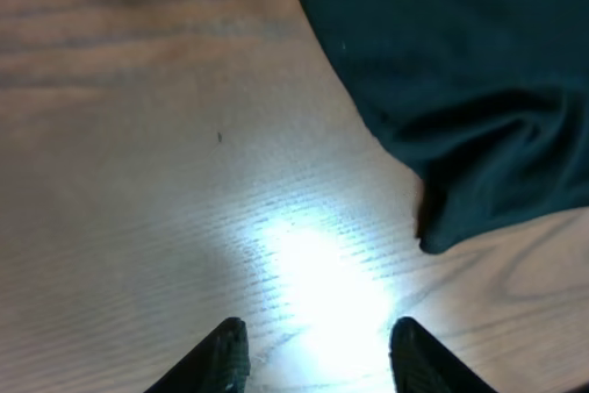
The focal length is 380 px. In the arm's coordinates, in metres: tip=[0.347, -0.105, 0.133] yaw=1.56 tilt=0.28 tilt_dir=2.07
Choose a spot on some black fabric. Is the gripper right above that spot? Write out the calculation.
Black fabric: pixel (500, 81)
Where the gripper would land: (261, 184)
Error right in the image ≈ 0.153 m
Error up in the image ≈ 0.062 m
Image right, in the arm's axes = (cos(yaw), sin(yaw)) = (cos(1.56), sin(1.56)) = (0.011, 1.000)
Image up, in the arm's axes = (-sin(yaw), cos(yaw)) = (-1.000, 0.011)
Move = error right × image right + error up × image up = 0.153 × (0.011, 1.000) + 0.062 × (-1.000, 0.011) = (-0.060, 0.154) m
Goal = tip + move = (0.347, -0.105) + (-0.060, 0.154) = (0.287, 0.049) m
Length of the move = √((-0.060)² + 0.154²) = 0.165 m
Lined up (within 0.02 m)? 0.165 ≥ 0.02, so no
